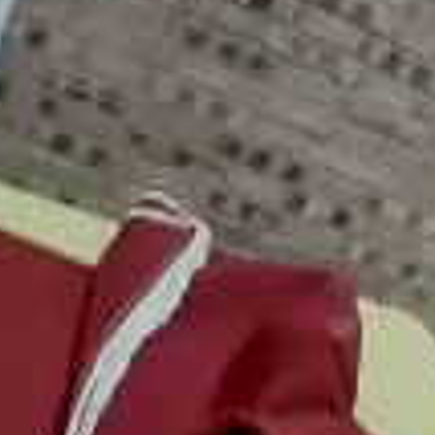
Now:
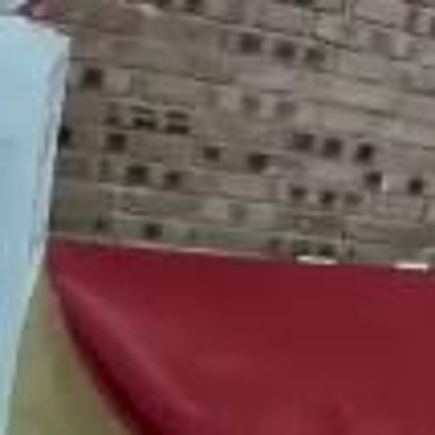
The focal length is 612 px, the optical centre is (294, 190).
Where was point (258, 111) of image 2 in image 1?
[191, 106]
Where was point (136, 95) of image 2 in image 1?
[74, 64]
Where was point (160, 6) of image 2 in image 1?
out of view
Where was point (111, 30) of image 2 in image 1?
out of view
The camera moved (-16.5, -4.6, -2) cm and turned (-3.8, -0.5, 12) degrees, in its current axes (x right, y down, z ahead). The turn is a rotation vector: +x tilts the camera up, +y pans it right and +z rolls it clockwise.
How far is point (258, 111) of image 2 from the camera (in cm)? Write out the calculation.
Match in image 1: (191, 106)
Lens distortion: small
Corrected for the turn = (191, 106) rotated by (3.8, 0.5, -12) degrees = (176, 88)
Parallax in x = 176 - 258 = -82 px
Pixels from centre = 176 - 294 = -118 px
Depth = (focal length * move right - pixels from centre * move ahead) / parallax = (612 * (-16.5) - (-118) * (-2)) / (-82) = (-10098 - 236) / (-82) = -10334 / (-82) = 126.0 cm
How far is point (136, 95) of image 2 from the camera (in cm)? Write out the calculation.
Match in image 1: (74, 64)
Lens distortion: too large to triangulate
Estimated depth ~ 116.8 cm
